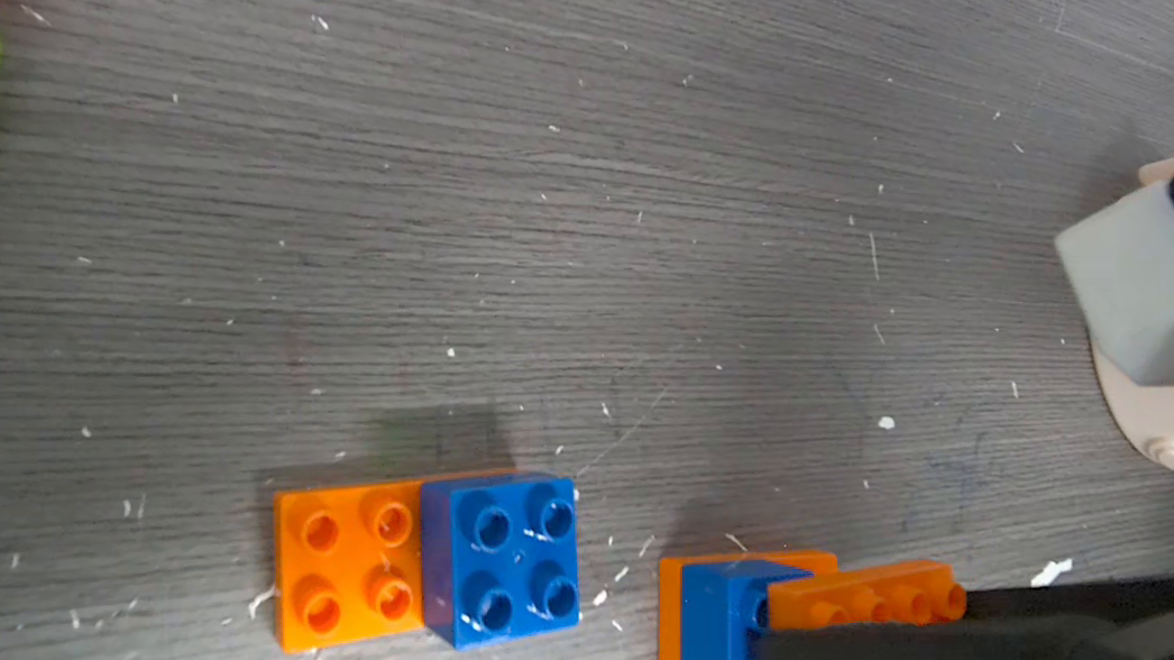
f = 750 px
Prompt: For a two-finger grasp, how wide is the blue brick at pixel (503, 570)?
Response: 3 centimeters

